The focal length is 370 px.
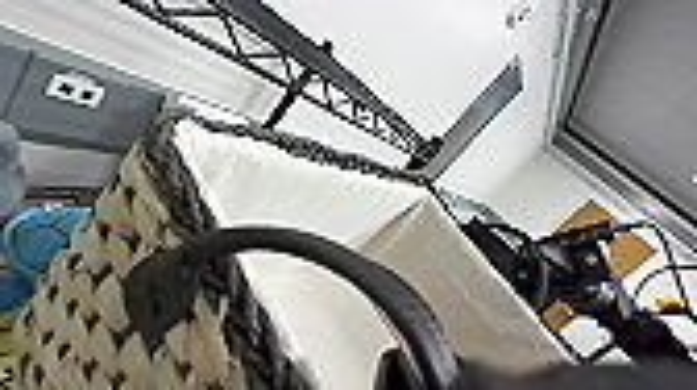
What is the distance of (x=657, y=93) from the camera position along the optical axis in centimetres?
228.2

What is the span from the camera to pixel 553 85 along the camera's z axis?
2259mm

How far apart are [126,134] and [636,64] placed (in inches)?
108.39

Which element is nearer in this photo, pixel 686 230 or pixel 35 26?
pixel 35 26

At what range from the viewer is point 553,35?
5.524 feet

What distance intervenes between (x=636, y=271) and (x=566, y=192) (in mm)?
912

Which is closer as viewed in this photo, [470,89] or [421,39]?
[421,39]

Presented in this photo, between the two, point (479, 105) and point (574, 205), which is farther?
point (574, 205)

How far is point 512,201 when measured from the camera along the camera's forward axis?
380.3 centimetres

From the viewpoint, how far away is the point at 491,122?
2031 millimetres

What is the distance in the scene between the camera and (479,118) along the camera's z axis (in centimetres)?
183.8

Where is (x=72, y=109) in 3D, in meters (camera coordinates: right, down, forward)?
(-0.405, -0.143, 0.552)

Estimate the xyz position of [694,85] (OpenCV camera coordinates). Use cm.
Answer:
(189.4, -64.9, 198.9)

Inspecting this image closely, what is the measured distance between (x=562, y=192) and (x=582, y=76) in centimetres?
132.7

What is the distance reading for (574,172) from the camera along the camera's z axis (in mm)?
3674

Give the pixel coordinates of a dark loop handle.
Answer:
[317, 255]

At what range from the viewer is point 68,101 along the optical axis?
539 mm

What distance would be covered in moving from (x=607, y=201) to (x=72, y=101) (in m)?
4.21
